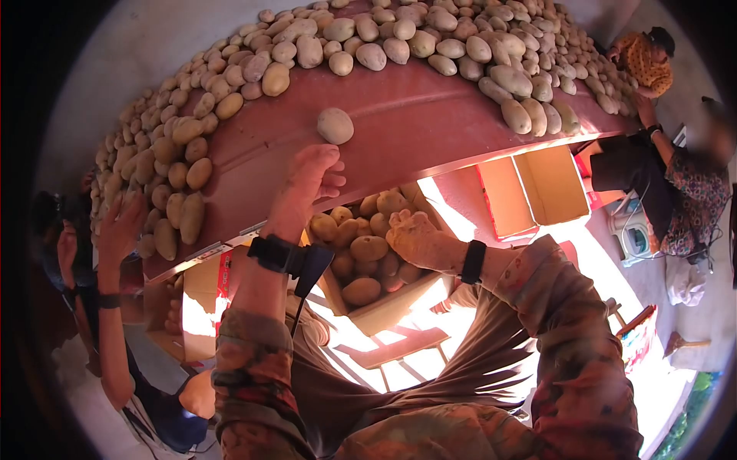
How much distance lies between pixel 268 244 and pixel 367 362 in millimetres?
586

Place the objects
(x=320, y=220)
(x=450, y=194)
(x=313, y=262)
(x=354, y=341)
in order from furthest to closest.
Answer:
(x=450, y=194)
(x=354, y=341)
(x=320, y=220)
(x=313, y=262)

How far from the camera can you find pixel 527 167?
835 millimetres

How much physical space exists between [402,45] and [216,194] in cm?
46.7

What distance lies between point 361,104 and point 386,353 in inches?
26.72

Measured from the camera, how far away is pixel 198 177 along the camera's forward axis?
31.9 cm

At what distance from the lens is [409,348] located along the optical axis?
695 mm

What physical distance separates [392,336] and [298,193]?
591 mm

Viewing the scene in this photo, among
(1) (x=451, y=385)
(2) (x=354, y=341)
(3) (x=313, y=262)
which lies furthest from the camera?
(2) (x=354, y=341)

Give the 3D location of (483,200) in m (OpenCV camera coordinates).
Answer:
(0.331, -0.132, 0.779)

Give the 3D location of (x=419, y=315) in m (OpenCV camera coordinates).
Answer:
(0.093, 0.240, 0.698)

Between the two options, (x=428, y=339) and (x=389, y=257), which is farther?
(x=428, y=339)

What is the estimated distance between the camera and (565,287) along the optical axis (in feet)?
0.698

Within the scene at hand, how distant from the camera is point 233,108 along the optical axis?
356mm

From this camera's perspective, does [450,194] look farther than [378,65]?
Yes

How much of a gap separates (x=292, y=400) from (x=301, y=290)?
145 millimetres

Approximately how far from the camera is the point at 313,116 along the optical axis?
382 mm

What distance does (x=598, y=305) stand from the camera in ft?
0.580

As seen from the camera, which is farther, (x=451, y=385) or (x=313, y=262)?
(x=451, y=385)

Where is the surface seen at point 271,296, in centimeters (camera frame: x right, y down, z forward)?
(-12.6, 6.3, 22.5)

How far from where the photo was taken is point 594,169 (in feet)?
2.048

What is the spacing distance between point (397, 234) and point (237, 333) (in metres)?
0.276

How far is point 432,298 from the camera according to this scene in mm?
689
